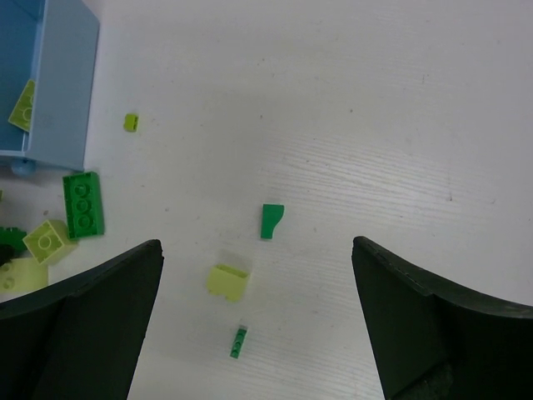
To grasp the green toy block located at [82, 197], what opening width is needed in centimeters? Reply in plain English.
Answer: To fit around the green toy block located at [82, 197], the fingers should spread 3.5 cm.
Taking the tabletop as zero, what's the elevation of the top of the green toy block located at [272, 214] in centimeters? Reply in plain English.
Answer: Measured up from the tabletop, the highest point of the green toy block located at [272, 214] is at 1.5 cm.
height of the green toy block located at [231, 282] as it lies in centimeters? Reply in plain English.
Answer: The green toy block located at [231, 282] stands 3.0 cm high.
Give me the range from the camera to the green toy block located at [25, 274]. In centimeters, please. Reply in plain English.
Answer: The green toy block located at [25, 274] has a depth from the camera of 31.3 cm.
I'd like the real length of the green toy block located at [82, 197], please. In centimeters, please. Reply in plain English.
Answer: The longest visible dimension of the green toy block located at [82, 197] is 6.2 cm.
